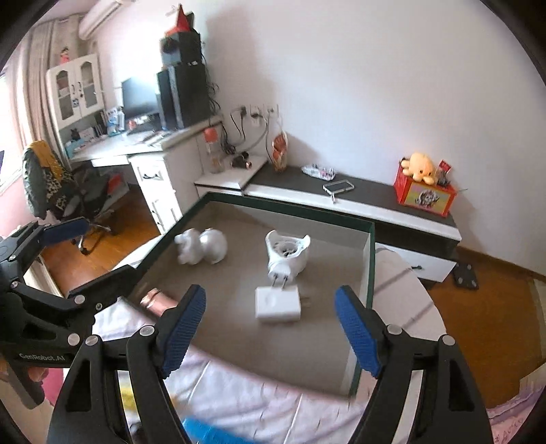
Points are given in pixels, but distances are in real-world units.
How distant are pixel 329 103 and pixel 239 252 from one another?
3.320 feet

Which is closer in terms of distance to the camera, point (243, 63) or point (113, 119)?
point (243, 63)

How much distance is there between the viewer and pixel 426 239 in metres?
0.883

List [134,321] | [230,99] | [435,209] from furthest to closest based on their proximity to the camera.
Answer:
[230,99], [435,209], [134,321]

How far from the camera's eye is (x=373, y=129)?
92.9 centimetres

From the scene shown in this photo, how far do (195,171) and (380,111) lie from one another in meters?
1.058

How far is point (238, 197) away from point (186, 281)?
0.505ft

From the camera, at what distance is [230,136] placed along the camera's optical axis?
1.238m

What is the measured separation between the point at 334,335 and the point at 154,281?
0.246m

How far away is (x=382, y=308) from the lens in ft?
0.763

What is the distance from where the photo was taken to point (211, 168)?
1.139 m

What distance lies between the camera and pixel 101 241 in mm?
1397

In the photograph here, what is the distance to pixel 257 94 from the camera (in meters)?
1.015

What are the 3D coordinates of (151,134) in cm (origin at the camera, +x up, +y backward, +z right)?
(56.7, -97.0, -66.7)

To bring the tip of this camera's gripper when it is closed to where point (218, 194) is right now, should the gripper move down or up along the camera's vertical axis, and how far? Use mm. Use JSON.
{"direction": "up", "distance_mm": 104}

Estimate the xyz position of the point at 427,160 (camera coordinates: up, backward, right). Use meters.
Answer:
(0.357, -0.756, 0.768)

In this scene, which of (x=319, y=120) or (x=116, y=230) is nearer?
(x=319, y=120)

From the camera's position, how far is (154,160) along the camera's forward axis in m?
0.862

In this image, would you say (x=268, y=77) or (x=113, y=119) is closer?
(x=268, y=77)

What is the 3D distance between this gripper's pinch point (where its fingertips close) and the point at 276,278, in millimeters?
125

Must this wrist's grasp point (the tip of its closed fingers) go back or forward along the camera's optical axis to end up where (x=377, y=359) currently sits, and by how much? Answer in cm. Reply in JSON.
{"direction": "back", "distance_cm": 7.0}

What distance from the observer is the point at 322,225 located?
309 mm

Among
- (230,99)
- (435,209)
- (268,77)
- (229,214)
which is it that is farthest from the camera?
(230,99)

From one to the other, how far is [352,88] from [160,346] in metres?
1.193

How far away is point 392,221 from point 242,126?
3.257 feet

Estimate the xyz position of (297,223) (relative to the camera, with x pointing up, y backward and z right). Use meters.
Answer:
(0.017, -0.323, 0.045)

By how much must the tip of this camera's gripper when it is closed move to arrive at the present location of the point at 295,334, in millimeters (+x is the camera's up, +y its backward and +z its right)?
(-78, -91, 30)
